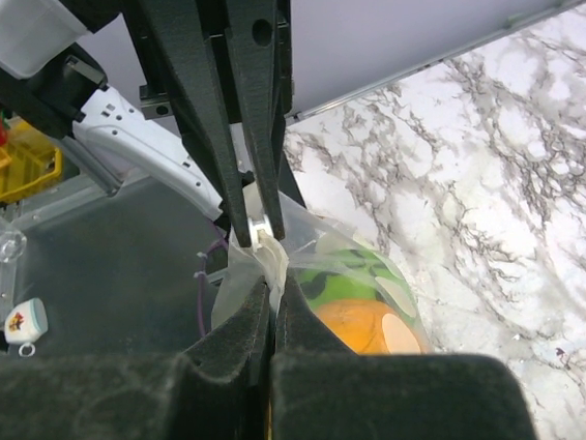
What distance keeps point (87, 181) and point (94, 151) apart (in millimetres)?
119

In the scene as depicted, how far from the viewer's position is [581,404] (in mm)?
424

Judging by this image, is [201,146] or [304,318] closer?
[304,318]

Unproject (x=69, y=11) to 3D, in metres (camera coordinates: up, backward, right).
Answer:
(0.147, -0.290, -0.158)

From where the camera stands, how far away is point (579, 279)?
0.490m

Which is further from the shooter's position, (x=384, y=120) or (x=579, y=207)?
(x=384, y=120)

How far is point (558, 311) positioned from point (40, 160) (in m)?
2.449

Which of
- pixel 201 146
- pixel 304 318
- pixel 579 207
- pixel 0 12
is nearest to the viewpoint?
pixel 304 318

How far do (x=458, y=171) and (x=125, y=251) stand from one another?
56.4 centimetres

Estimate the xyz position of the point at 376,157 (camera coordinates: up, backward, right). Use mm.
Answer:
(102, -669, 137)

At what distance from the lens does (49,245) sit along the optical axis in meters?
0.764

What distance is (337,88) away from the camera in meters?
0.795

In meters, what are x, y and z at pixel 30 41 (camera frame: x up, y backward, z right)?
(0.157, -0.360, -0.231)

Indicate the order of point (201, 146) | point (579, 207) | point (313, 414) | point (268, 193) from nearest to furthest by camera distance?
1. point (313, 414)
2. point (268, 193)
3. point (201, 146)
4. point (579, 207)

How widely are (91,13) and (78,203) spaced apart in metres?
0.613

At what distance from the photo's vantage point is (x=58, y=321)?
2.183 ft

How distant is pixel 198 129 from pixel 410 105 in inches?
24.20

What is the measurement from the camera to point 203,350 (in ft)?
0.265

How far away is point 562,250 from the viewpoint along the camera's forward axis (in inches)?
20.23

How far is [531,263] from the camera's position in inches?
20.29

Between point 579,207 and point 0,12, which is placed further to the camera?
point 579,207

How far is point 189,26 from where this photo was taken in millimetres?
149

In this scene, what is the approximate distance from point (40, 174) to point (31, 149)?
0.537 feet
